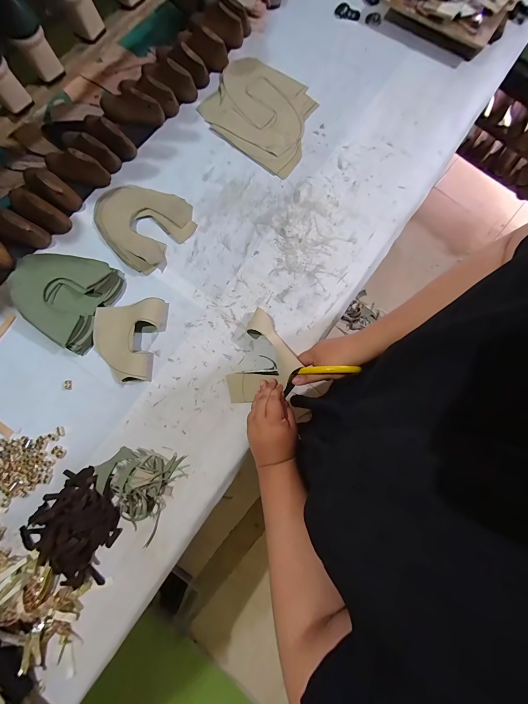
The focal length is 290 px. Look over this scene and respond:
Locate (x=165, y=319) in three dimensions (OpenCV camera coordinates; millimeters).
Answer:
(-191, -64, 562)

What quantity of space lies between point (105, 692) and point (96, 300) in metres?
1.193

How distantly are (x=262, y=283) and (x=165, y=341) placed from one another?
0.221 m

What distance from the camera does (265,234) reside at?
1.975ft

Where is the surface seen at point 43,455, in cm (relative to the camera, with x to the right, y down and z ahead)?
(-39.0, 18.3, 51.1)

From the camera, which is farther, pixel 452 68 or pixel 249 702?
pixel 249 702

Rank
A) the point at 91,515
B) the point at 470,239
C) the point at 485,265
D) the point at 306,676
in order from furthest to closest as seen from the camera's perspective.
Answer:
the point at 470,239 > the point at 91,515 > the point at 485,265 > the point at 306,676

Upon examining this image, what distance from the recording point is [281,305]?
0.572 m

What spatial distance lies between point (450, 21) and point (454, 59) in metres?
0.069

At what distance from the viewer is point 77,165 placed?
1.895ft

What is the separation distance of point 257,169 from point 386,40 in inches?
19.02

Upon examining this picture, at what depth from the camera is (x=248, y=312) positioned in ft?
1.864

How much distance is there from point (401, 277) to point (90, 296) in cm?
139.3

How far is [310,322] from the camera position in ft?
1.854

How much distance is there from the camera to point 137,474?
49.7cm

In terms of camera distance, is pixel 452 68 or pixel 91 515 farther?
pixel 452 68

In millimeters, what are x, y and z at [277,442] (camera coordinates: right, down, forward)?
(20, 138, 441)

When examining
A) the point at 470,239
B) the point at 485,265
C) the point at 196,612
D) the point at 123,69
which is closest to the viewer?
the point at 485,265

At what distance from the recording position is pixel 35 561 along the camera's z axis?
47.9 cm

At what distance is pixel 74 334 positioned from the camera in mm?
531

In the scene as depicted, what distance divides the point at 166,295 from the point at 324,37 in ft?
2.504

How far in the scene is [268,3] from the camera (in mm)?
698

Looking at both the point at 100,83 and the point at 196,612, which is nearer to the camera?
the point at 100,83
